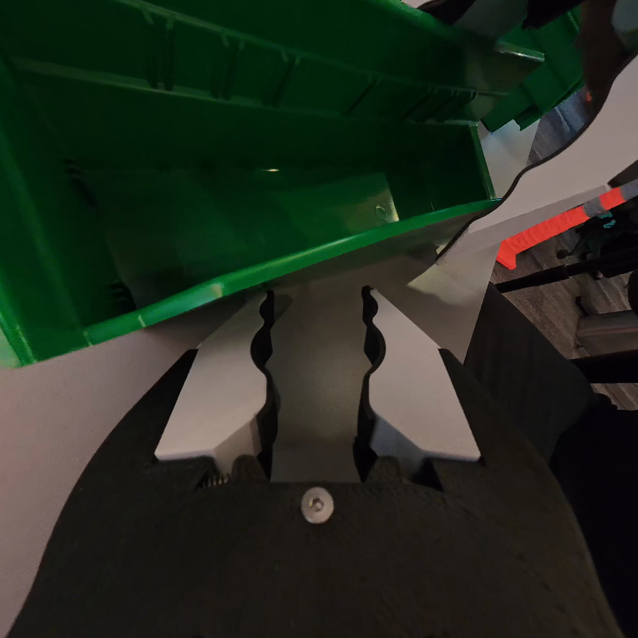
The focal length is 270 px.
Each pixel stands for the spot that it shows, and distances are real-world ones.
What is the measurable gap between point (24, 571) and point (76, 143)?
171mm

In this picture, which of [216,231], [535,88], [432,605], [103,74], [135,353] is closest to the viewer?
[432,605]

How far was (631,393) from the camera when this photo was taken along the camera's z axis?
7.296ft

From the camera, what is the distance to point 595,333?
186.3 centimetres

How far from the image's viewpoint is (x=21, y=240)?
61 millimetres

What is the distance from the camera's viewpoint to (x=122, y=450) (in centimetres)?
6.2

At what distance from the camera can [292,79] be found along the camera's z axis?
0.12 meters

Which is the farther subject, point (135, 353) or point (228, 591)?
point (135, 353)

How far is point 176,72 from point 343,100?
0.259 ft

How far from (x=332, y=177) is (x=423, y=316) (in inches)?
5.36

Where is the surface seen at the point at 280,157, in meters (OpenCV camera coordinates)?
(-0.024, -0.101, 0.167)

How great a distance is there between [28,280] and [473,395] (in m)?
0.11

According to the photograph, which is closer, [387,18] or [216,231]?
[387,18]

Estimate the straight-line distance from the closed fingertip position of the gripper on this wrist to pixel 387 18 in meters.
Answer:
0.12

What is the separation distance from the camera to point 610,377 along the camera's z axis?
409 mm

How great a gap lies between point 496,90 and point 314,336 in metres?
0.20

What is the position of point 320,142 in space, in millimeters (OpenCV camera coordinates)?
(1, -109, 165)

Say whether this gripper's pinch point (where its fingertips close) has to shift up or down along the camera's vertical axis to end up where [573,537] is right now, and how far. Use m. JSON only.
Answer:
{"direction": "down", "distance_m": 0.055}

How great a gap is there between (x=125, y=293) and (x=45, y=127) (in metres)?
0.06

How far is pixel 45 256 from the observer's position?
6.7 cm

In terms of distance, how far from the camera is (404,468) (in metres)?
0.07

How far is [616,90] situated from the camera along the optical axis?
8.5 cm

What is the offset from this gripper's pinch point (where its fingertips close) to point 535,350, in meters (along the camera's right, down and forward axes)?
(0.257, 0.053, 0.167)

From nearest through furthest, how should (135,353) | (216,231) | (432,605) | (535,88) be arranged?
1. (432,605)
2. (135,353)
3. (216,231)
4. (535,88)

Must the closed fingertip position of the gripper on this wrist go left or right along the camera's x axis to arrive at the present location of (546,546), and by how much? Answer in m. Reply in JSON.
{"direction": "right", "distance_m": 0.040}

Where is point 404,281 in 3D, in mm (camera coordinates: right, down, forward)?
(74, -32, 231)

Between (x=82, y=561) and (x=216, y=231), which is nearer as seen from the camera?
(x=82, y=561)
